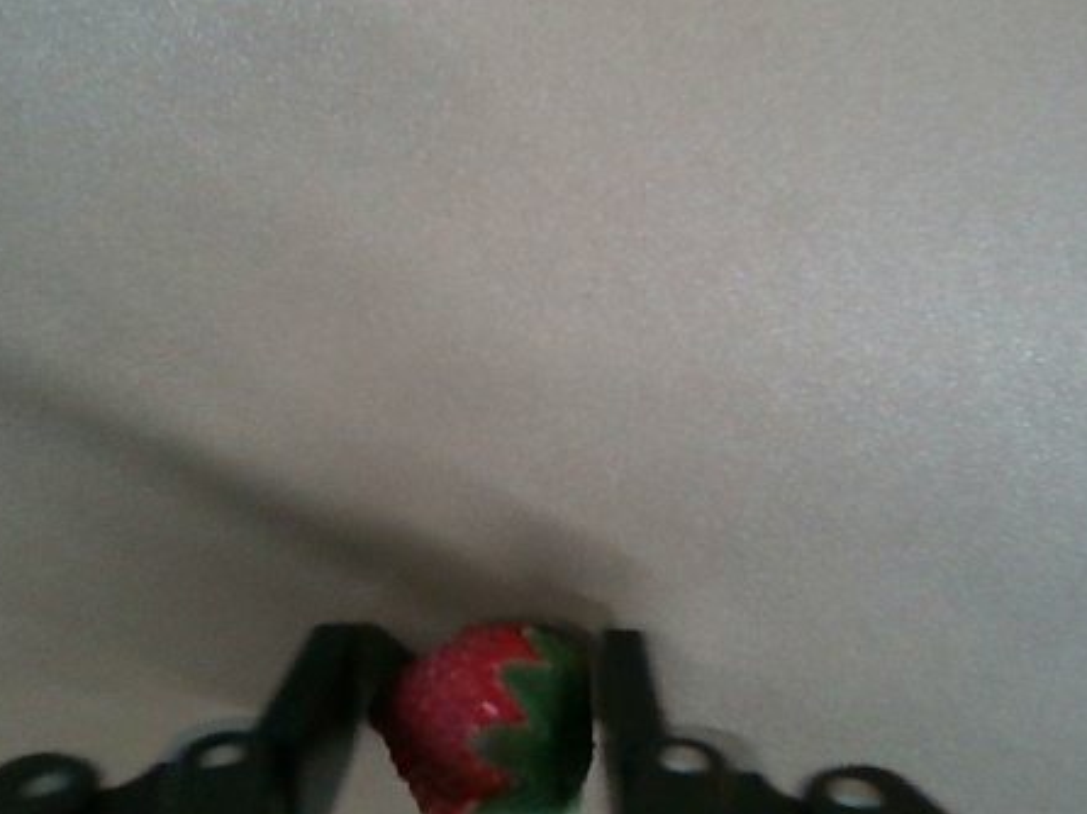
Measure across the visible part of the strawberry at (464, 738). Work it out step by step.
Actual size ≈ 3.1 cm
Opposite edges: (386, 738), (591, 738)
Size in the image = 591 − 386 = 205 px
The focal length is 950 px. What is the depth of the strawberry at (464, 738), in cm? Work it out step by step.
Depth = focal length × actual size ÷ size in the image = 950 × 3.1 ÷ 205 = 14.4 cm
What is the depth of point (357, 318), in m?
0.147
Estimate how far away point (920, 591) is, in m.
0.157
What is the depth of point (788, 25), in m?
0.142
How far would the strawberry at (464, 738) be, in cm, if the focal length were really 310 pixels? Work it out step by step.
Depth = focal length × actual size ÷ size in the image = 310 × 3.1 ÷ 205 = 4.7 cm
